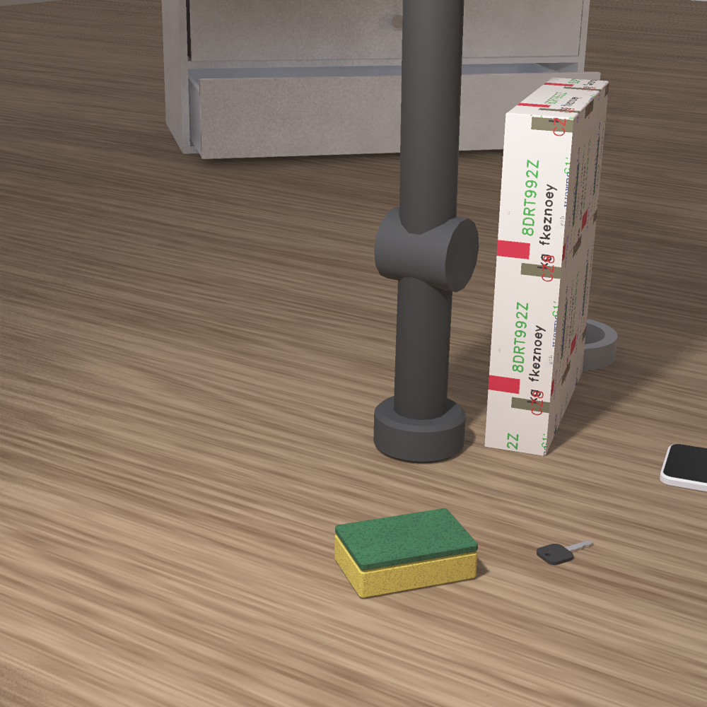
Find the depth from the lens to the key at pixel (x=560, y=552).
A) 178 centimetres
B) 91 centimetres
B) 91 centimetres
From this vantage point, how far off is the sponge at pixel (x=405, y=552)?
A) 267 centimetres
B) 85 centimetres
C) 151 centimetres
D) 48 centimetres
B) 85 centimetres
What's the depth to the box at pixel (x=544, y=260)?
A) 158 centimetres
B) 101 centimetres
B) 101 centimetres
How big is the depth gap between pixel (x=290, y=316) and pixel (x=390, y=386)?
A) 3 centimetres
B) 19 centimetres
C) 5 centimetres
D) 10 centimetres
B) 19 centimetres
